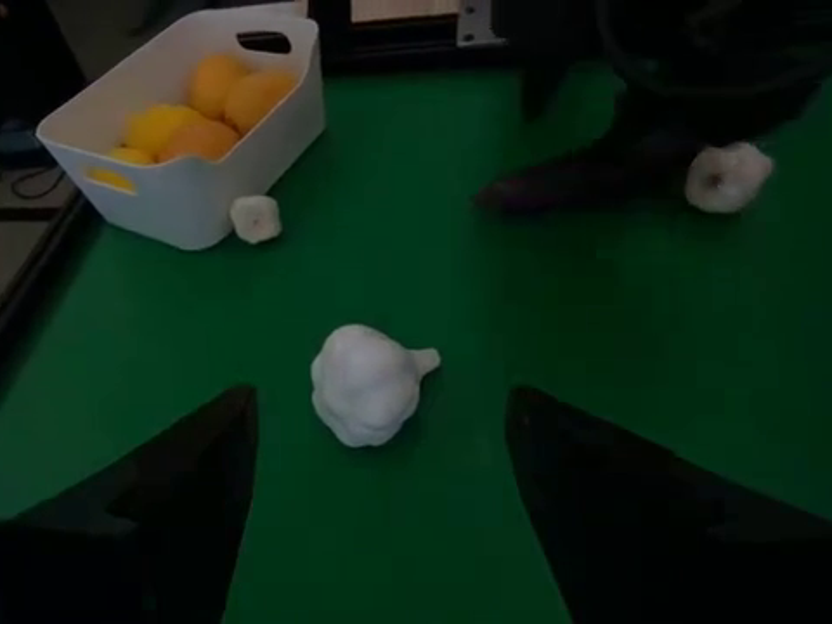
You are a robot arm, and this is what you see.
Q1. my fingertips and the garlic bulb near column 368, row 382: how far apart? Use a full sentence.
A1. Measured from the fingertips, the garlic bulb near column 368, row 382 is 5.9 inches away.

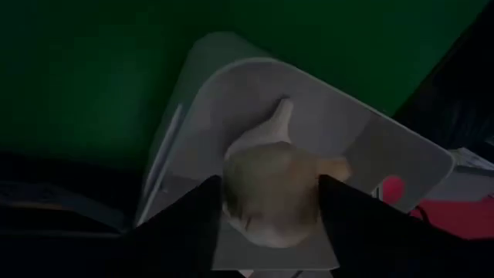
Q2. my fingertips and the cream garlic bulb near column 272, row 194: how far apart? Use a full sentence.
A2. Measured from the fingertips, the cream garlic bulb near column 272, row 194 is 0.4 inches away.

